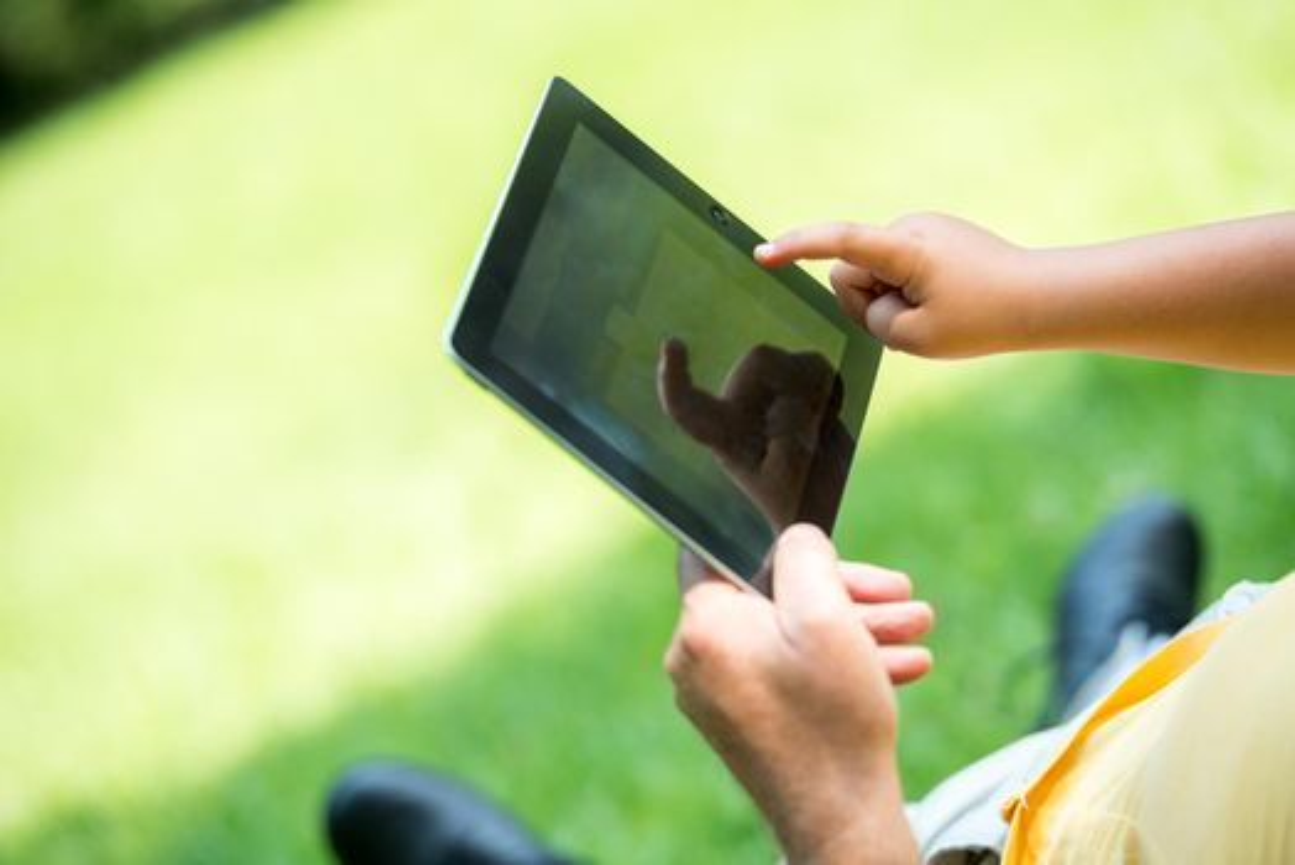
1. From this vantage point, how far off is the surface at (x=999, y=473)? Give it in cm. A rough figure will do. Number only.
162
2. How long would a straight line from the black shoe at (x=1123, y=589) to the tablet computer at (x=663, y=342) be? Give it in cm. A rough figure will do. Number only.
57
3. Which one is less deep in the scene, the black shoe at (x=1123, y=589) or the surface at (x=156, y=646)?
black shoe at (x=1123, y=589)
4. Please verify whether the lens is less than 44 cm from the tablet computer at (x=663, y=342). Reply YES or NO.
NO
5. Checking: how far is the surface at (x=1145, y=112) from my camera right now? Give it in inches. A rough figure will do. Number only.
77
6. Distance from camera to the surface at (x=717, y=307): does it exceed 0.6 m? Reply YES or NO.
YES
